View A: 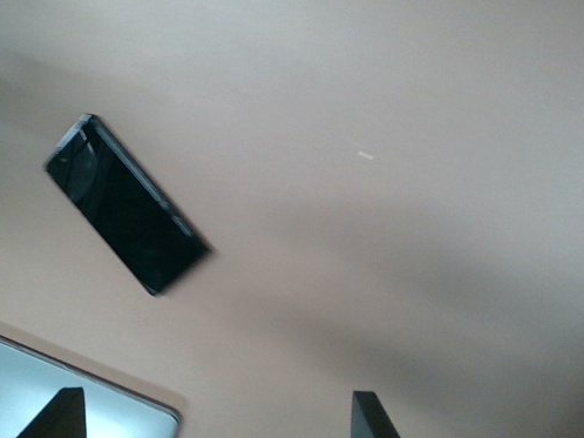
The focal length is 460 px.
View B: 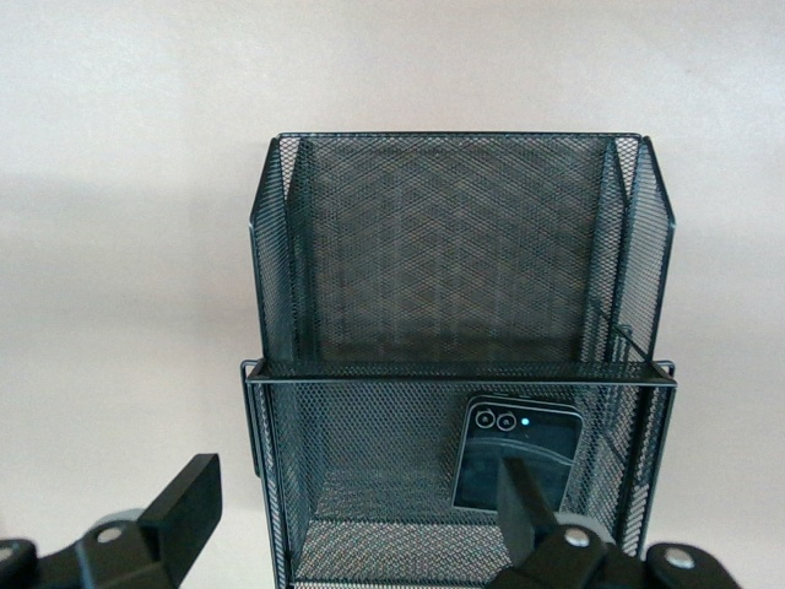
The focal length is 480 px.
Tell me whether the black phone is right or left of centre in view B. right
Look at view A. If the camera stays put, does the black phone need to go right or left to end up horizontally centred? right
